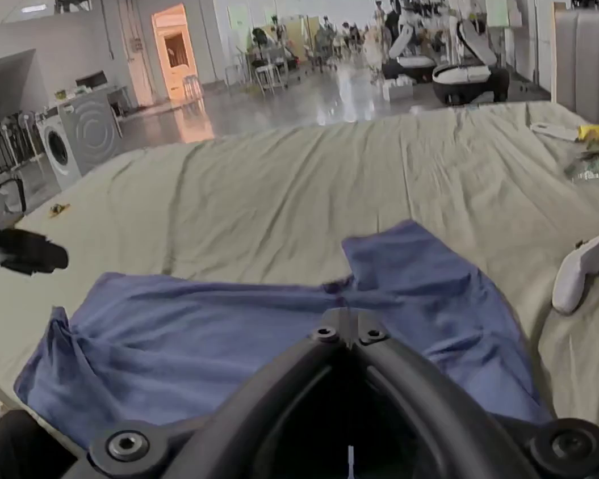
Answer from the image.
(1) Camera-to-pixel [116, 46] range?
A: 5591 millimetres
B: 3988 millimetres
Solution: A
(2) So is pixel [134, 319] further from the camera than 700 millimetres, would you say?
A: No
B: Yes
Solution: A
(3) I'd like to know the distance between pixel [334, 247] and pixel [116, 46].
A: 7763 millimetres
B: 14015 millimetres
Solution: A
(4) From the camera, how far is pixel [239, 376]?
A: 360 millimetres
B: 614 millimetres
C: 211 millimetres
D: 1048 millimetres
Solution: A
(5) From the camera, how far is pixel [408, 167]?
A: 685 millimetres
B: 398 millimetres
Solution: A
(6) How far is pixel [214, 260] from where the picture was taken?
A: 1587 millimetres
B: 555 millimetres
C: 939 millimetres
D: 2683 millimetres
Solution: B
